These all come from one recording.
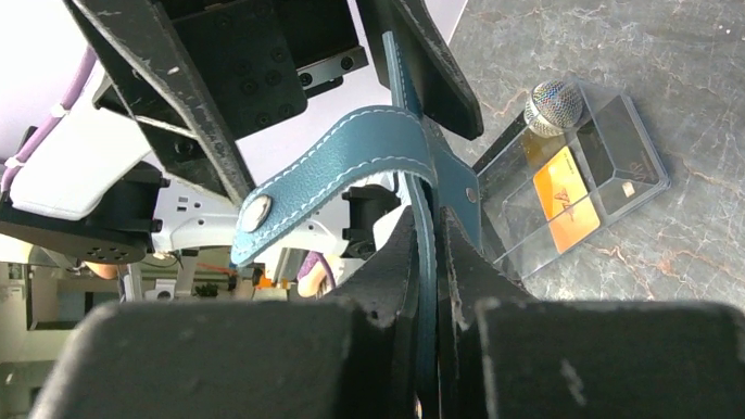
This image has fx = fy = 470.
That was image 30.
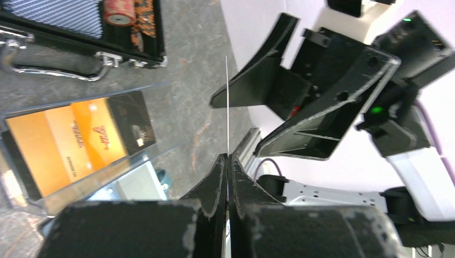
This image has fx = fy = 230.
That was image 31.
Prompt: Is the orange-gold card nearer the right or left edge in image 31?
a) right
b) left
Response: b

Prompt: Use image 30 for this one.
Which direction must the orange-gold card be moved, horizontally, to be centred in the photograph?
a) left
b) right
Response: a

